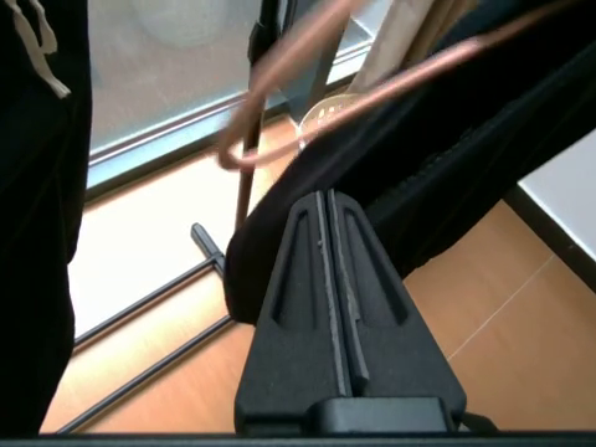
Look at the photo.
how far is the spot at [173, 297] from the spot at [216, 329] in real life Around 15.0 cm.
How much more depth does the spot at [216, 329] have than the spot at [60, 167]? 71.3 cm.
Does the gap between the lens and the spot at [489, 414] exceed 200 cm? no
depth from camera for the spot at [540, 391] About 115.4 cm from the camera.
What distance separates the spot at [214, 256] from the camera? Somewhere near 115.3 cm.
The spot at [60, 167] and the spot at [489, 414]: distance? Around 119.6 cm, point to point.
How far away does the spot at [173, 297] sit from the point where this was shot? About 109.4 cm.
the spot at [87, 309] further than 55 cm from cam yes
